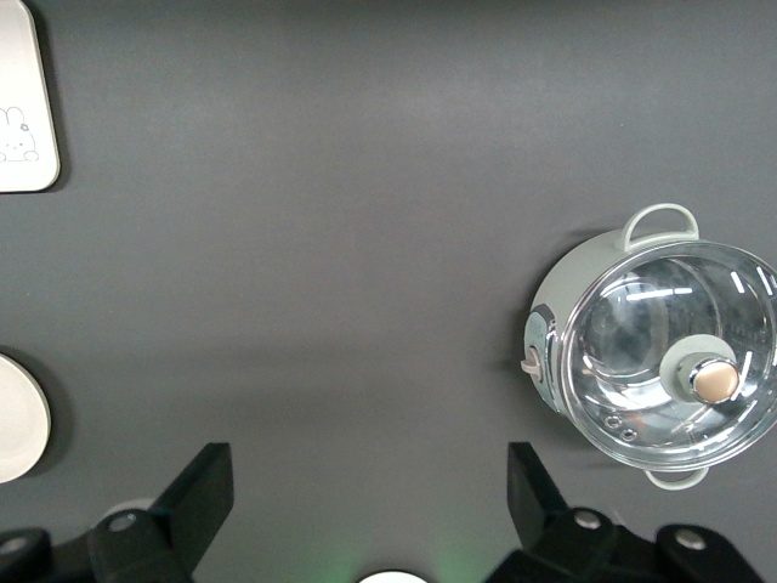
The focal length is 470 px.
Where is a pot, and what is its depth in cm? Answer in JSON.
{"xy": [648, 339], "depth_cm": 54.7}
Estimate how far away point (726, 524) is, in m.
0.649
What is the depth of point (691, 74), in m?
0.534
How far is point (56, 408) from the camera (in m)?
0.634
